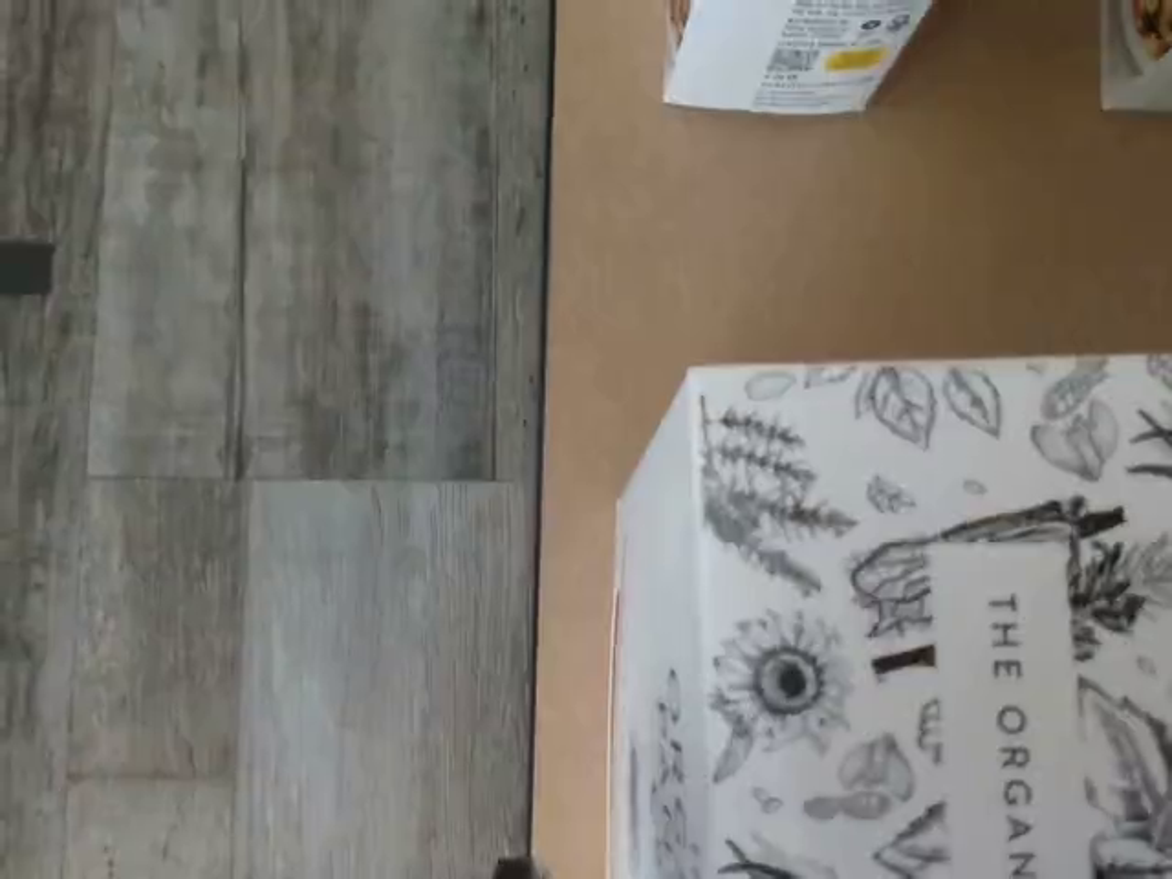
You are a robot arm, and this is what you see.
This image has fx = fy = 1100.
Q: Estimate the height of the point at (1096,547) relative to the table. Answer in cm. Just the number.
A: 18.5
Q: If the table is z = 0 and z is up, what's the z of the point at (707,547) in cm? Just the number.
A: 18.1
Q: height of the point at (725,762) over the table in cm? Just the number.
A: 18.2
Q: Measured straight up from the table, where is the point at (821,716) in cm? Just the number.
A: 18.4
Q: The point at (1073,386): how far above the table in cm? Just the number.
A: 18.4
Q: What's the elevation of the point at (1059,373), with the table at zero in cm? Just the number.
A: 18.3
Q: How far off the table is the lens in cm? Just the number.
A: 30.3
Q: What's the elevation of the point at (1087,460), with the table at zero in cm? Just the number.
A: 18.4
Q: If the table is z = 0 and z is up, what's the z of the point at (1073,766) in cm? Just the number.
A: 18.7
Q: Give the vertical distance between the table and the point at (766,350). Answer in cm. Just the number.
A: 0.0
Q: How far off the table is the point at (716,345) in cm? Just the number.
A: 0.0
